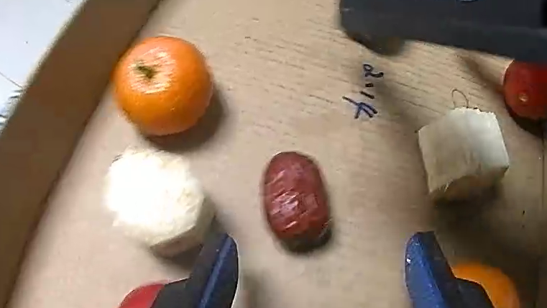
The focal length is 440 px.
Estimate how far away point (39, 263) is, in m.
0.131
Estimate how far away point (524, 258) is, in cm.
15.8
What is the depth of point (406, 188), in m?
0.164
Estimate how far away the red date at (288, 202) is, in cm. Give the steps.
Real size ≈ 2.2 cm
Opposite edges: (261, 207), (329, 195)
Size in pixels = √((329 − 261)² + (207 − 195)²) = 69 px
Distance from the camera = focal length × real size / size in pixels = 440 × 2.2 / 69 = 14.0 cm
